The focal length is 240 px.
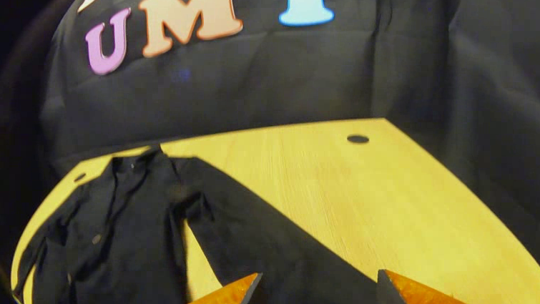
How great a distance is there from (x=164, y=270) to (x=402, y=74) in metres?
0.821

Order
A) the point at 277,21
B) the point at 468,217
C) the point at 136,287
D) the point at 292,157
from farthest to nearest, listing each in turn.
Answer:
1. the point at 277,21
2. the point at 292,157
3. the point at 468,217
4. the point at 136,287

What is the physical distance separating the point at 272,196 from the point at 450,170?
79.1 centimetres

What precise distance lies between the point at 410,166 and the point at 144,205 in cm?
50.0

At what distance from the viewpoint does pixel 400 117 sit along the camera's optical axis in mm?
707

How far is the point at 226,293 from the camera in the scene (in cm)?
10.3

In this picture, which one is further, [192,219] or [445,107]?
[445,107]

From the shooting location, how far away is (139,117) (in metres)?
0.799

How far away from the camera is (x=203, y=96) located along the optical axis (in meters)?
0.748

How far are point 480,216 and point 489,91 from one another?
1.849 ft

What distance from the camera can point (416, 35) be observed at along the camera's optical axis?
0.581 m

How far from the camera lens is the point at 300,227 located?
281 mm

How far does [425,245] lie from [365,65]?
625 mm

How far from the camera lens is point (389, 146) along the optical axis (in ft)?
1.599

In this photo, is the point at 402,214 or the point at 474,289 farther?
the point at 402,214

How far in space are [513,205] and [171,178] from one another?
0.988 meters

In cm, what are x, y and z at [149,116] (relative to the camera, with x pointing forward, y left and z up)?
(79.6, 45.5, 16.8)

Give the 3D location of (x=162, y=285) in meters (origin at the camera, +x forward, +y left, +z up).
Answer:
(0.201, 0.130, -0.154)

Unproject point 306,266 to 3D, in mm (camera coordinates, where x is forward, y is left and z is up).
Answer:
(221, -36, -137)

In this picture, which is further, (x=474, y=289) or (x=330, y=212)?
(x=330, y=212)

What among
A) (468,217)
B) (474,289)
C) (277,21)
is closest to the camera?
(474,289)

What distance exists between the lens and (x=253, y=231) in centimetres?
28.0

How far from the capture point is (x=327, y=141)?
54.2 centimetres
